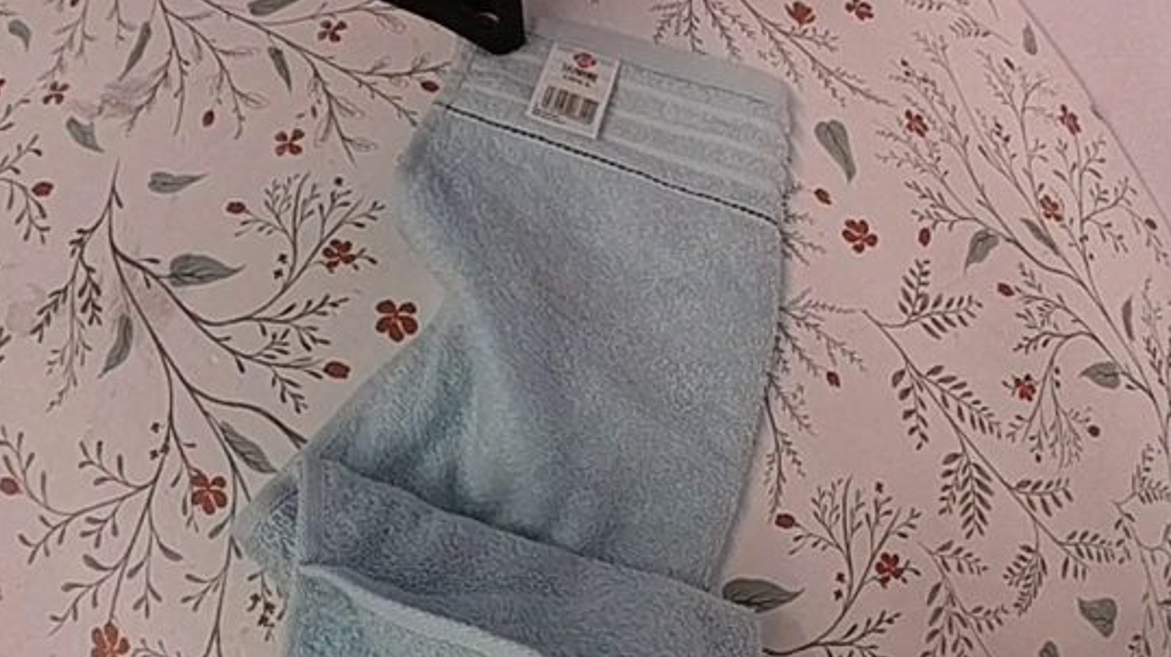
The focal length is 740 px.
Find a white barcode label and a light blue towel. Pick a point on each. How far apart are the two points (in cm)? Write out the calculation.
White barcode label: at (573, 88), depth ≈ 30.2 cm
Light blue towel: at (497, 540), depth ≈ 25.4 cm
Difference across the image ≈ 18.4 cm
Depth difference = 30.2 - 25.4 = 4.8 cm
Total distance = √(difference across the image² + depth difference²) = √(18.4² + 4.8²) = 19.0 cm
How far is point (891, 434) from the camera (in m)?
0.277
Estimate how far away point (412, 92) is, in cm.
30.0
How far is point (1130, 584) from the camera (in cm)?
26.7
